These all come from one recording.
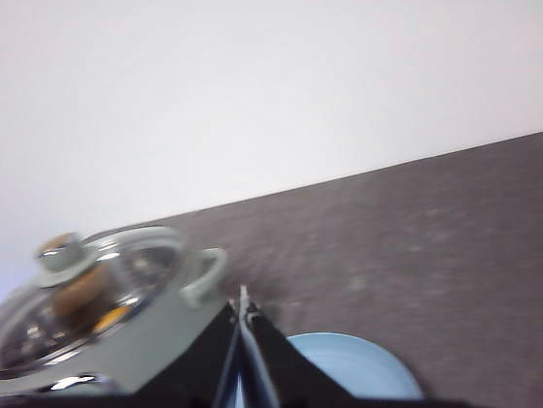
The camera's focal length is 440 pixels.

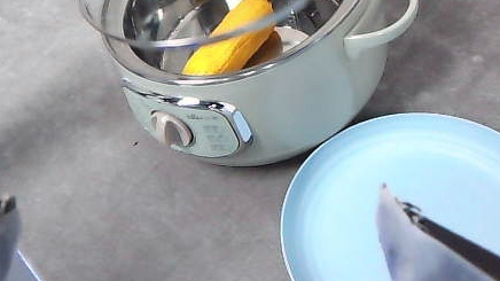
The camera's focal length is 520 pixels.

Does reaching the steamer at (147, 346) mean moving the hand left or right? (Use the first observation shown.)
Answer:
Left for the steamer at (147, 346).
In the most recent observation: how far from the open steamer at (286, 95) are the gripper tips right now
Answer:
The fingertips are 25.9cm from the open steamer at (286, 95).
